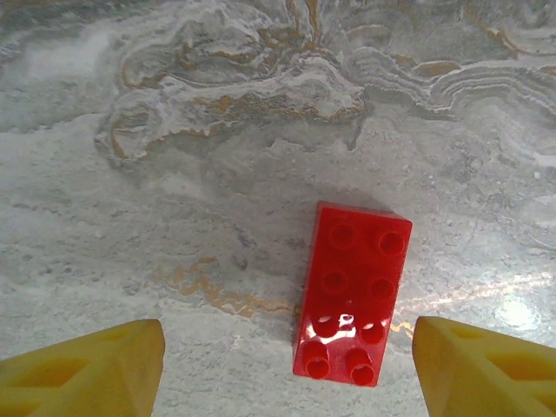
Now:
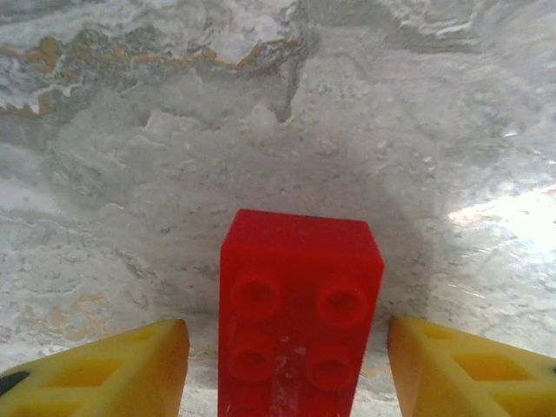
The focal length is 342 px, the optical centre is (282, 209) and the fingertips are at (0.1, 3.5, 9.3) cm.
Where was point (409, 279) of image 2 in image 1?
[421, 254]
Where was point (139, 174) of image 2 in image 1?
[260, 175]
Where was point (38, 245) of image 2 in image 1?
[181, 219]
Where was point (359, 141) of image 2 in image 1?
[392, 163]
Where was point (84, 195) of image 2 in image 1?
[222, 186]
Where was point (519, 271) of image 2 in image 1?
[487, 251]
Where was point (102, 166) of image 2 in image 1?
[238, 169]
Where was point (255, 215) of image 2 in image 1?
[331, 203]
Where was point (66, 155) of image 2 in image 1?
[218, 161]
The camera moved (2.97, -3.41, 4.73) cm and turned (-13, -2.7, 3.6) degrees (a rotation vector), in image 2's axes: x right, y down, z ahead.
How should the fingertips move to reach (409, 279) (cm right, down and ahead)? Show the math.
In image 1: (421, 254)
Lens distortion: small
Without the rotation = (421, 254) rotated by (13, 2.7, -3.6) degrees = (440, 167)
Shift in y = 167 - 279 = -112 px
Pixels from centre = 167 - 209 = -42 px
Depth = (focal length * move down - pixels from centre * move ahead) / shift = (342 * (-3.41) - (-42) * 4.73) / (-112) = (-1166.22 - (-198.66)) / (-112) = -967.56 / (-112) = 8.6 cm
Right of the camera = (x - centre x) * depth / focal length = (409 - 282) * 8.6 / 342 = 3.2 cm
Down from the camera = (y - centre y) * depth / focal length = (279 - 209) * 8.6 / 342 = 1.8 cm
Offset = (right, down, depth) - fingertips = (3.2, 1.8, 8.6) - (0.1, 3.5, 9.3) = (3.1, -1.7, -0.7) cm
Between the fingers? maybe
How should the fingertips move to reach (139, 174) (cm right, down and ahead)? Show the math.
In image 1: (260, 175)
Lens distortion: small
Without the rotation = (260, 175) rotated by (13, 2.7, -3.6) degrees = (271, 95)
Shift in x = 271 - 139 = 132 px
Pixels from centre = 271 - 282 = -11 px
Depth = (focal length * move right - pixels from centre * move ahead) / shift = (342 * 2.97 - (-11) * 4.73) / 132 = (1015.74 - (-52.03)) / 132 = 1067.77 / 132 = 8.1 cm
Right of the camera = (x - centre x) * depth / focal length = (139 - 282) * 8.1 / 342 = -3.4 cm
Down from the camera = (y - centre y) * depth / focal length = (174 - 209) * 8.1 / 342 = -0.8 cm
Offset = (right, down, depth) - fingertips = (-3.4, -0.8, 8.1) - (0.1, 3.5, 9.3) = (-3.5, -4.3, -1.2) cm
Between the fingers? no
